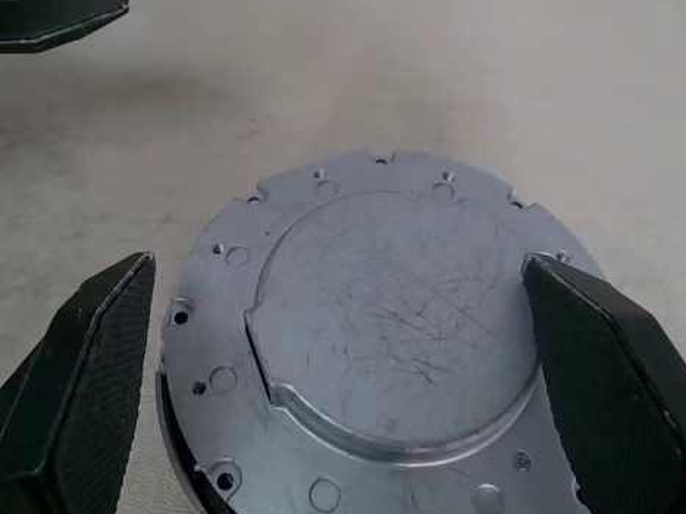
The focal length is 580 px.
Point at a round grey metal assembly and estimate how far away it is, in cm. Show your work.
Pixel: (351, 388)
Edge pixels: (163, 342), (536, 352)
Size in the image = sqrt((536 - 163)^2 + (352 - 342)^2) = 373 px
Real size ≈ 6.2 cm
Depth = focal length * real size / size in the image = 580 * 6.2 / 373 = 9.6 cm
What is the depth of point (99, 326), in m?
0.077
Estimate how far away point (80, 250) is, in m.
0.152
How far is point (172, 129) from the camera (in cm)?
17.5
